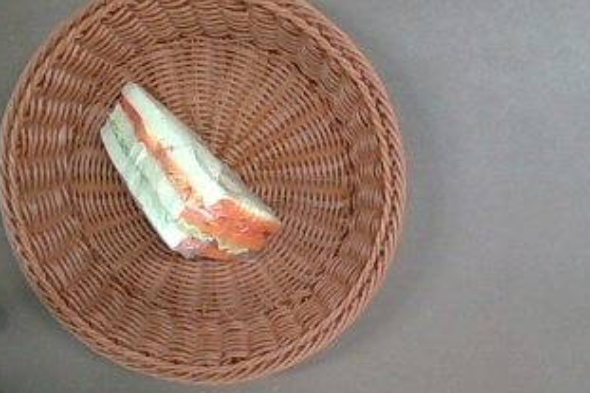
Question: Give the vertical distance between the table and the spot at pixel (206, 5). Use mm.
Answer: The spot at pixel (206, 5) is 42 millimetres above the table.

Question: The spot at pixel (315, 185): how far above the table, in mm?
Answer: The spot at pixel (315, 185) is 15 millimetres above the table.

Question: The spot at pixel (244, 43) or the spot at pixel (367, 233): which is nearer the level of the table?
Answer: Of the spot at pixel (244, 43) and the spot at pixel (367, 233), the spot at pixel (244, 43) is lower.

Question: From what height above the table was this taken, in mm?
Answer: The lens's height over the table is 585 millimetres.

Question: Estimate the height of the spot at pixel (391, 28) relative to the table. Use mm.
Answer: Relative to the table, the height of the spot at pixel (391, 28) is 0 millimetres.

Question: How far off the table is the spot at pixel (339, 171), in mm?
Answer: Measured up from the table, the spot at pixel (339, 171) is at 16 millimetres.

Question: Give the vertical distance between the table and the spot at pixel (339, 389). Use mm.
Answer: Measured up from the table, the spot at pixel (339, 389) is at 0 millimetres.

